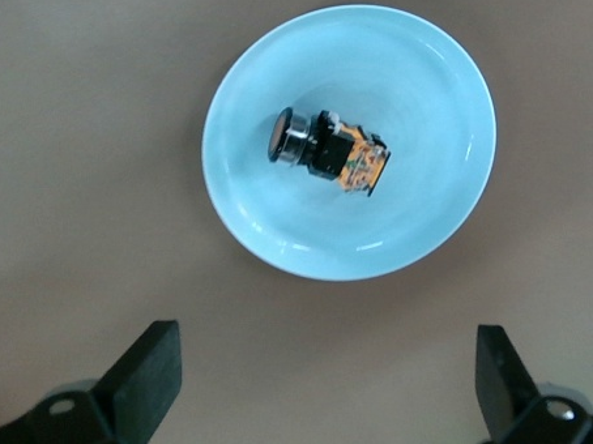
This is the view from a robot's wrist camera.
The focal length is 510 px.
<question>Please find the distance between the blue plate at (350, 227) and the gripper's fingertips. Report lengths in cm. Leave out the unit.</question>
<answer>19.3</answer>
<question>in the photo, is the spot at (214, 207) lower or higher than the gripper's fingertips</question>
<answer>higher</answer>
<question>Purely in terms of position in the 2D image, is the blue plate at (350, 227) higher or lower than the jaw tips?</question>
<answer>higher</answer>
